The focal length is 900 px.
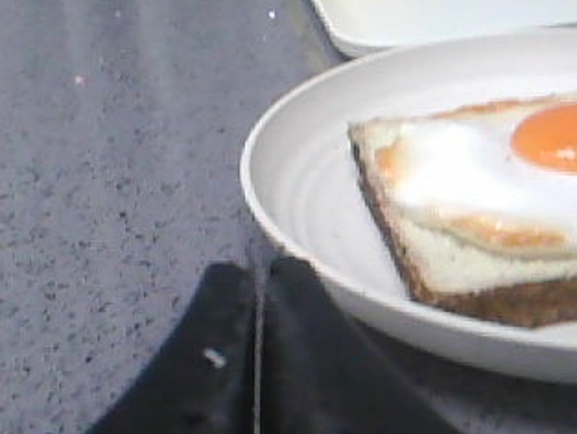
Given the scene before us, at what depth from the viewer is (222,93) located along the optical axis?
0.414m

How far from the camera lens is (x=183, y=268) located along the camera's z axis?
0.950 ft

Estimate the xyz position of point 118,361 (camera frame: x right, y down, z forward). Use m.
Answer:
(-0.047, 0.039, 0.254)

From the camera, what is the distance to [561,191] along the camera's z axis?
0.857ft

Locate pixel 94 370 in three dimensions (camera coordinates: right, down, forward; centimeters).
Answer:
(-5.3, 4.1, 25.1)

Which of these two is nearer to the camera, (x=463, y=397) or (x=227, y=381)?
(x=227, y=381)

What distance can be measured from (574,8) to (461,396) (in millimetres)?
297

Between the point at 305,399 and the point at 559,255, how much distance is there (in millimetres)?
173

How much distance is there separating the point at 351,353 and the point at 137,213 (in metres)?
0.235

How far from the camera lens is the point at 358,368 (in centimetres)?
9.2

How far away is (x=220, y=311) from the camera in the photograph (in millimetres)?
108

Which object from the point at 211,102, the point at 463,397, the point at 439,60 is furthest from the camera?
the point at 211,102

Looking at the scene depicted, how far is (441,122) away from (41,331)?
142mm

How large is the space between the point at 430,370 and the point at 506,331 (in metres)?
0.041

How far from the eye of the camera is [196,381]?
0.296 ft

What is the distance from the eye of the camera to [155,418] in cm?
8.2

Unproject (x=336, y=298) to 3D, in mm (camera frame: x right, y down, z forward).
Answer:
(12, 21, 240)

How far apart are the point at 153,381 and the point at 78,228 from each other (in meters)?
0.235

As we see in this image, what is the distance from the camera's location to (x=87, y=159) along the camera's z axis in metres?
0.365

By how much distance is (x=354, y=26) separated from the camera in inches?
18.52

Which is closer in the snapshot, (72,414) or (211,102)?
(72,414)

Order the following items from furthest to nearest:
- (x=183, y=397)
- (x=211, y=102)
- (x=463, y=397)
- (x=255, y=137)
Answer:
(x=211, y=102)
(x=255, y=137)
(x=463, y=397)
(x=183, y=397)

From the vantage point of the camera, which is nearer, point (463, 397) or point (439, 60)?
point (463, 397)
